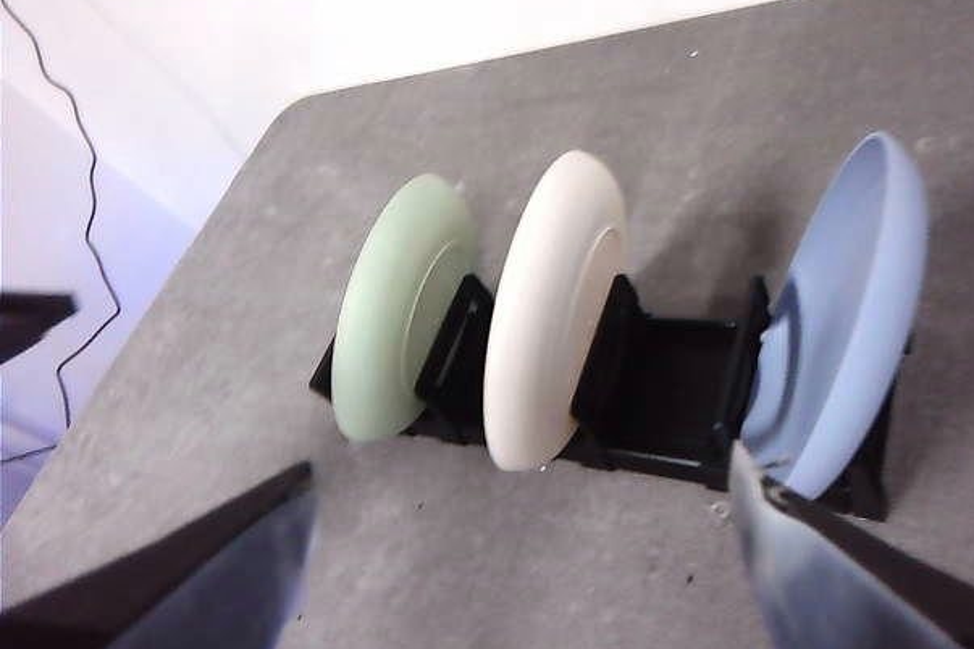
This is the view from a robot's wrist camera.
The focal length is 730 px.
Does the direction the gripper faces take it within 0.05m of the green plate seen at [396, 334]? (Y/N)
N.
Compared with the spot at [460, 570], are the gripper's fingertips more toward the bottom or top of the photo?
The gripper's fingertips are nearer the top of the photo than the spot at [460, 570].
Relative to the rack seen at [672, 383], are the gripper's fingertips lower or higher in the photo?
In the photo, the gripper's fingertips appear lower than the rack seen at [672, 383].
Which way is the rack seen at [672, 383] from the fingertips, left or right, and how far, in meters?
Roughly 0.098m to the right.
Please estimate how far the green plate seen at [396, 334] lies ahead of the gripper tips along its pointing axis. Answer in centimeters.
Roughly 31.6cm.
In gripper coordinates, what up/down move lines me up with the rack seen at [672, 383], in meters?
The up/down move of the end effector in its own frame that lines it up with the rack seen at [672, 383] is 0.133m down.
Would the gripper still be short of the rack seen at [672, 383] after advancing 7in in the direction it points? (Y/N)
Y.
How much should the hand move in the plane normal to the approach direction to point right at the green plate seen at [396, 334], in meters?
The gripper should go 0.084m to the left and 0.090m down.
